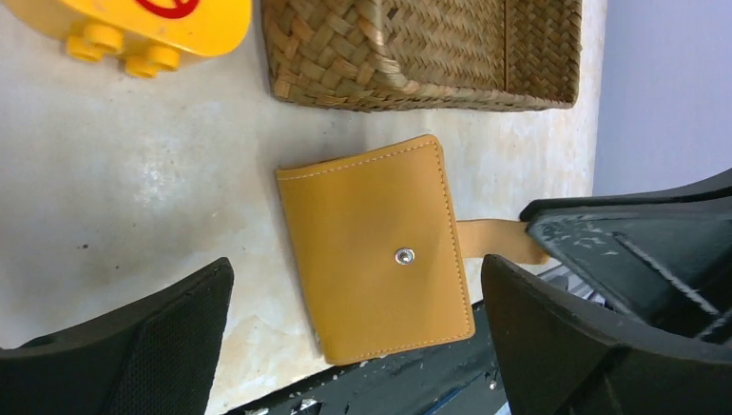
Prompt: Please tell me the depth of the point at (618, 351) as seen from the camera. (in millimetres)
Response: 71 millimetres.

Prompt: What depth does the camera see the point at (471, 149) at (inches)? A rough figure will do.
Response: 13 inches.

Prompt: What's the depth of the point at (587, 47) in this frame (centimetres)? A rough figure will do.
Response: 57 centimetres.

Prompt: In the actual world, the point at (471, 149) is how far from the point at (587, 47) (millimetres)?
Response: 373 millimetres.

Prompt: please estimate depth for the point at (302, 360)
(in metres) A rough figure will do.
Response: 0.21 metres.

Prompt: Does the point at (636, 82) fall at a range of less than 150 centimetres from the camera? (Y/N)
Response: Y.

